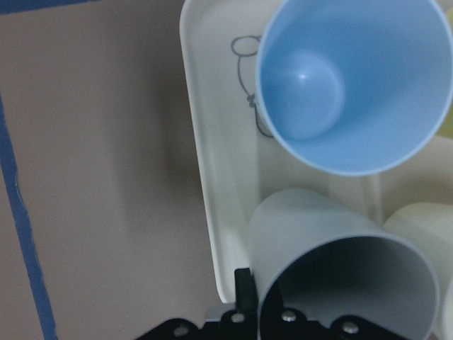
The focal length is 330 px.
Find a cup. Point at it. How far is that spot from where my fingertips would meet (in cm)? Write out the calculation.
Where the fingertips would meet: pixel (253, 288), depth ≈ 16.0 cm
Cup: pixel (334, 265), depth ≈ 19.5 cm
Ahead = object depth − fingertip depth = 19.5 − 16.0 = 3.5 cm
Right of the fingertips ≈ 5.1 cm
Down from the fingertips ≈ -0.1 cm
Distance = √(ahead² + right² + down²) = √(3.5² + 5.1² + (-0.1)²) = 6.2 cm
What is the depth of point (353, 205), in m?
0.222
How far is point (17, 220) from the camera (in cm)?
21.2
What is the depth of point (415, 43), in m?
0.159
